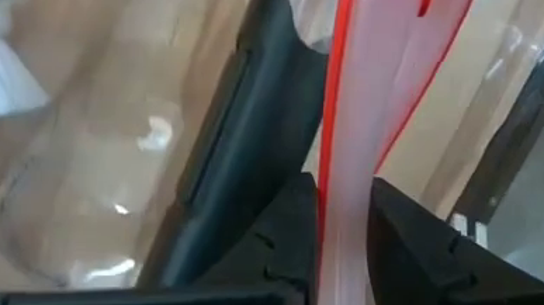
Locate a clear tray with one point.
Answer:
(62, 210)

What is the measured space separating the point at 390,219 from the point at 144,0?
15.0 centimetres

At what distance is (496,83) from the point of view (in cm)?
19.9

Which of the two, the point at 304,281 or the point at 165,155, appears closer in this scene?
the point at 304,281

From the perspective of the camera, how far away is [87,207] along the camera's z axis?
208mm

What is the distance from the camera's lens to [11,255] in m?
0.206

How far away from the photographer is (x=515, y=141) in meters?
0.215

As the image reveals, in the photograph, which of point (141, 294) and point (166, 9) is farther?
point (166, 9)

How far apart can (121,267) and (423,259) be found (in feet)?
0.577

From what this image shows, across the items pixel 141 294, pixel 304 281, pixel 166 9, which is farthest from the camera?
pixel 166 9

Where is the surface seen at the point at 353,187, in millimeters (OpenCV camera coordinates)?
(16, 7, 91)

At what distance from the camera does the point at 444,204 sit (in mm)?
216

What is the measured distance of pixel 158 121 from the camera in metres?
0.202

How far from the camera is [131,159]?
0.205m

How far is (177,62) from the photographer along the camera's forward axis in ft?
0.641

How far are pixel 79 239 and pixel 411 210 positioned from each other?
0.170 meters

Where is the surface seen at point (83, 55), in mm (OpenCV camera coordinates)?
(-78, -41, 192)

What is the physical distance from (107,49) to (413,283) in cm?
16.4
